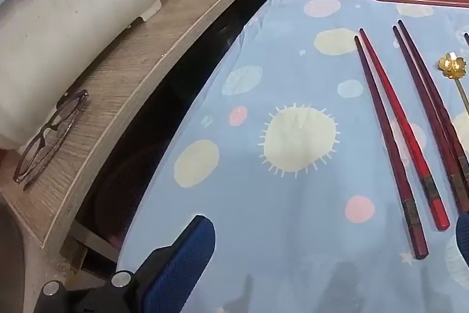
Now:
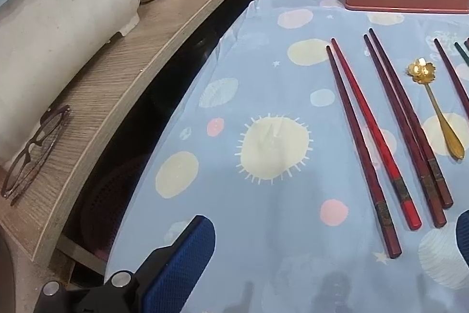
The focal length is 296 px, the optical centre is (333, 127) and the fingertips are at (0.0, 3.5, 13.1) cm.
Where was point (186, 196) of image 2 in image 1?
[204, 186]
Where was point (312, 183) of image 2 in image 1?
[337, 178]
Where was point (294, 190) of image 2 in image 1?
[318, 184]
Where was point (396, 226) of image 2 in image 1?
[424, 226]
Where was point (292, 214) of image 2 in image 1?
[315, 209]
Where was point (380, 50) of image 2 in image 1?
[410, 42]
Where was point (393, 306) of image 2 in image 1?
[414, 308]
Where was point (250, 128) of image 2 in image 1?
[275, 117]
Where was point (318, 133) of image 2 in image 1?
[345, 125]
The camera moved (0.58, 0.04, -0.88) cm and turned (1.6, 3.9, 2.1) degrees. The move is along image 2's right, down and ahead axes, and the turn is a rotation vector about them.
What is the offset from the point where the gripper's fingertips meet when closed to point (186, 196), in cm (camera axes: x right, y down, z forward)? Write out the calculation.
Same point in image 1: (204, 186)
Lens distortion: too large to triangulate
Depth by eye: about 21.5 cm
Right of the camera: about -12.0 cm
Down from the camera: about 5.6 cm
From the fingertips = (right, down, depth) - fingertips = (-12.0, 5.6, 21.5) - (0.0, 3.5, 13.1) = (-12.0, 2.1, 8.4) cm
Between the fingers? no
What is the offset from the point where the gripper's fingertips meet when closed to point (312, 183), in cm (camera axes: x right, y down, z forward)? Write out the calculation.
Same point in image 1: (337, 178)
Lens distortion: small
Corrected for the turn = (337, 178) rotated by (-1.6, -3.9, -2.1) degrees = (319, 187)
Shift in x = 319 - 312 = 7 px, too small to triangulate
Depth by eye: about 21.5 cm
Right of the camera = (x - centre x) * depth / focal length = (312 - 333) * 21.5 / 296 = -1.5 cm
Down from the camera = (y - centre y) * depth / focal length = (183 - 127) * 21.5 / 296 = 4.1 cm
From the fingertips = (right, down, depth) - fingertips = (-1.5, 4.1, 21.5) - (0.0, 3.5, 13.1) = (-1.5, 0.6, 8.4) cm
Between the fingers? no
